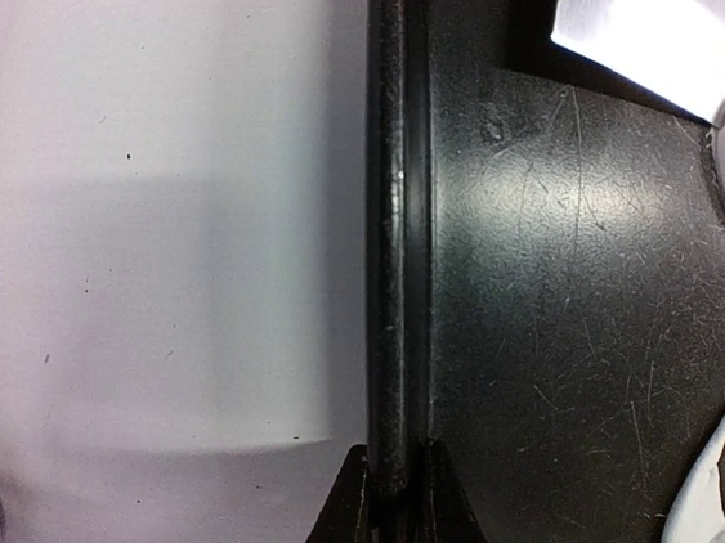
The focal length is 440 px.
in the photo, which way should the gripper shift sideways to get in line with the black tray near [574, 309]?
right
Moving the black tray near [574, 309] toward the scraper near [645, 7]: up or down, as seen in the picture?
up
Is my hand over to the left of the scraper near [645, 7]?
yes
